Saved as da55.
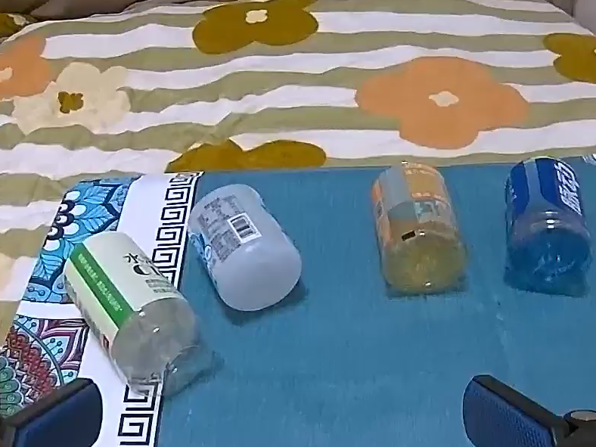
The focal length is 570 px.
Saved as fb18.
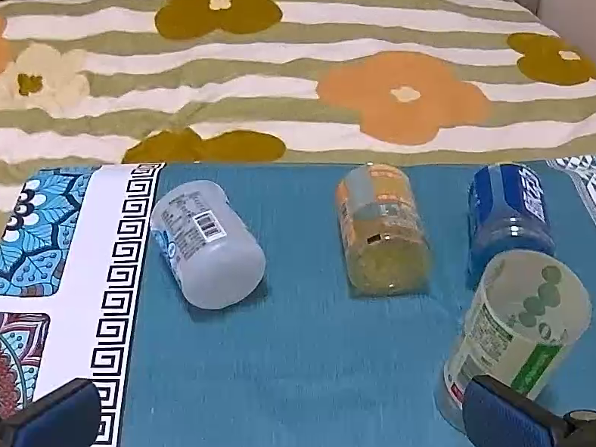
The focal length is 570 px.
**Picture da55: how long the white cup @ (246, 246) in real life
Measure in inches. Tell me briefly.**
Roughly 3.6 in at its longest.

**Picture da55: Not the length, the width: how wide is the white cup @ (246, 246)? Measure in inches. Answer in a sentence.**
That'd be about 2.2 in.

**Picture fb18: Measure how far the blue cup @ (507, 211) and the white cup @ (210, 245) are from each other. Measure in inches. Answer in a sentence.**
They're about 8.1 in apart.

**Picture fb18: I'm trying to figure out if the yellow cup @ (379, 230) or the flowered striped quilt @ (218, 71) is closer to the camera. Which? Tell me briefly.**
Going with the yellow cup.

